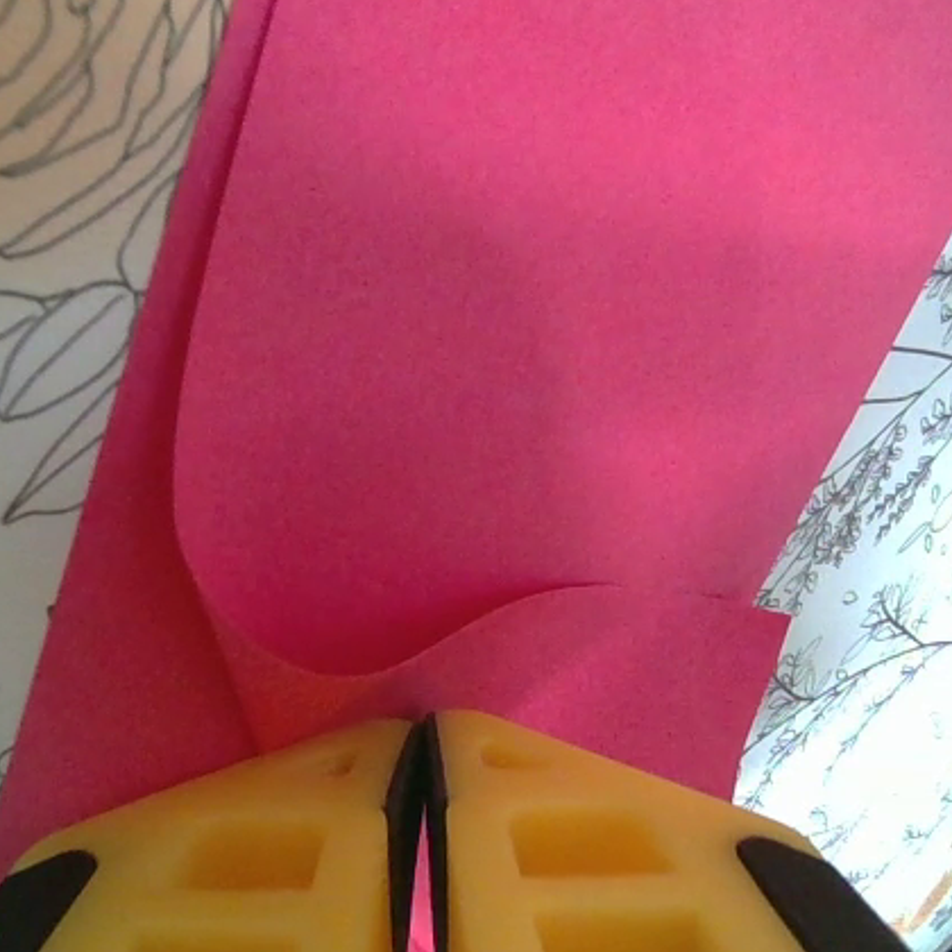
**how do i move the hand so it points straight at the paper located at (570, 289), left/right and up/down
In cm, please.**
You point straight at the paper located at (570, 289) after moving 1.4cm right and 4.8cm up.

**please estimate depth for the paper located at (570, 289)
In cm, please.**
In this image, the depth of the paper located at (570, 289) is roughly 8.0cm.

